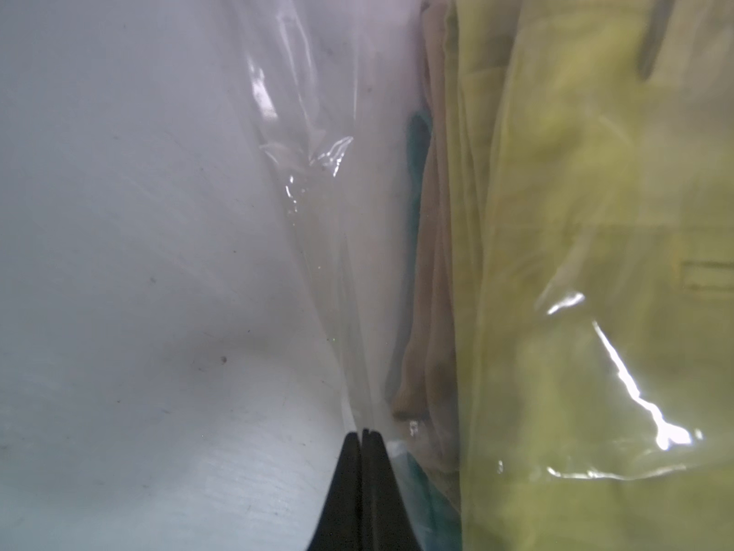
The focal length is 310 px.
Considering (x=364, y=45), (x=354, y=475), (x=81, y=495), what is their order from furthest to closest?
1. (x=364, y=45)
2. (x=81, y=495)
3. (x=354, y=475)

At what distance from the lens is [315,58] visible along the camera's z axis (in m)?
0.123

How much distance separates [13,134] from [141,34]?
46 mm

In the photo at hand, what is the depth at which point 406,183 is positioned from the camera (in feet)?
0.465

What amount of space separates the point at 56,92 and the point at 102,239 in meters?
0.041

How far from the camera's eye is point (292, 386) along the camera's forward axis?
0.415 ft

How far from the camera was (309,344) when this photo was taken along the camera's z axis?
0.424ft

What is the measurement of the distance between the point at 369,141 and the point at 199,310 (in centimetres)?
9.3

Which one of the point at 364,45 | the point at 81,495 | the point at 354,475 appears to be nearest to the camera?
the point at 354,475

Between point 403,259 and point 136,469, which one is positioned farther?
point 403,259

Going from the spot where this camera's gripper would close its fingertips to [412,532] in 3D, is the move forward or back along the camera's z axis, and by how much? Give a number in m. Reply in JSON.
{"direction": "back", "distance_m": 0.035}

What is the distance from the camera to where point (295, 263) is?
0.124 m

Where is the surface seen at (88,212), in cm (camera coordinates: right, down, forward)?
(-8.4, -1.8, 9.3)

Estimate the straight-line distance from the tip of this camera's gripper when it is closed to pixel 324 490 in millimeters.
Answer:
58

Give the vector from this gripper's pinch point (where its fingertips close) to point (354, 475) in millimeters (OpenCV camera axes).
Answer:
(-3, -4, -21)

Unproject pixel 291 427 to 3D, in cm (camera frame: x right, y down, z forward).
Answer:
(-3.1, 5.8, 12.7)

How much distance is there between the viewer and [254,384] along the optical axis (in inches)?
4.69

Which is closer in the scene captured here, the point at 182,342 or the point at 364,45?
the point at 182,342

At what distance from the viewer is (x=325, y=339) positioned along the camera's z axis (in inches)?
5.21

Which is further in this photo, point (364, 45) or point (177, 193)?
point (364, 45)

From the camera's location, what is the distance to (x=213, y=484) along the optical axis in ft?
0.373

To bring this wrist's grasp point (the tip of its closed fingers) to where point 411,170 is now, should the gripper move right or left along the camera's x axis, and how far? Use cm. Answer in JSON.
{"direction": "right", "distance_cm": 2.1}

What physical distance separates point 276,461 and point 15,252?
0.346ft

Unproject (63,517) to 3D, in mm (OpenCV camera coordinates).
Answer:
(-92, 69, 93)

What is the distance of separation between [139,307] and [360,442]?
0.081 meters

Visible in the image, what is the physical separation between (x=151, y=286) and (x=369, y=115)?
0.342 ft

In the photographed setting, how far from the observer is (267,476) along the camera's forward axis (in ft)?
0.404
